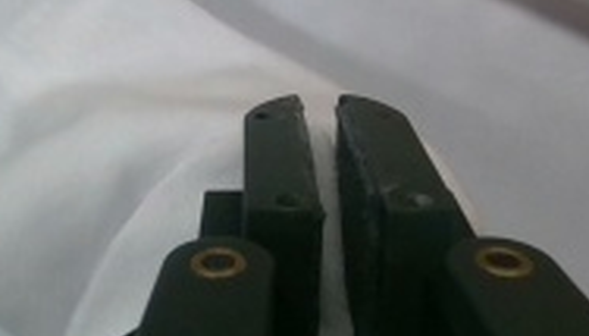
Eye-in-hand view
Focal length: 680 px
For the log: distance between the spot at (286, 290) and the spot at (258, 293) in m? -> 0.012
Depth estimate for the spot at (518, 32), please. In m, please. -> 0.157
does the spot at (26, 306) sit closer to the lens than the spot at (286, 290) does
(Y/N) -> N
Check the photo: how much farther is the spot at (104, 215) than the spot at (364, 164) in m? -> 0.048
Please tell me the depth of the spot at (258, 293) as seen from the camera. In m, please. -> 0.068
Can you measure the spot at (104, 215) to the spot at (364, 164) in m? -> 0.068
How far from the camera would you say the spot at (76, 10) is in m? -> 0.163
